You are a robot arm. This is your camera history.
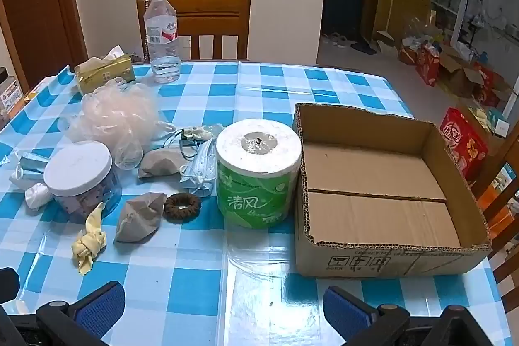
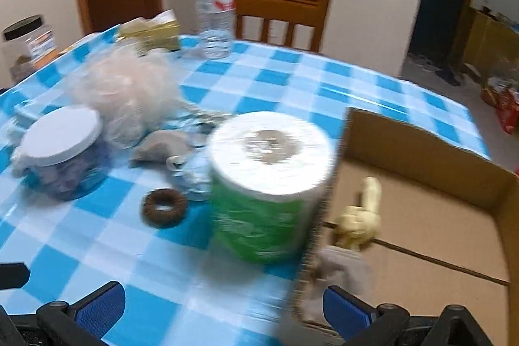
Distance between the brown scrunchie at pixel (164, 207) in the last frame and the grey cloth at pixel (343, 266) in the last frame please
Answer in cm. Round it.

Around 19 centimetres, point to point.

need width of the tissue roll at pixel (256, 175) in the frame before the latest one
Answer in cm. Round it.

9 centimetres wide.

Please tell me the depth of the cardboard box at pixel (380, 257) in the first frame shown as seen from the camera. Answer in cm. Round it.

About 30 centimetres from the camera.

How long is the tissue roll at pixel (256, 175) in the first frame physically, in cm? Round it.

Probably 14 centimetres.

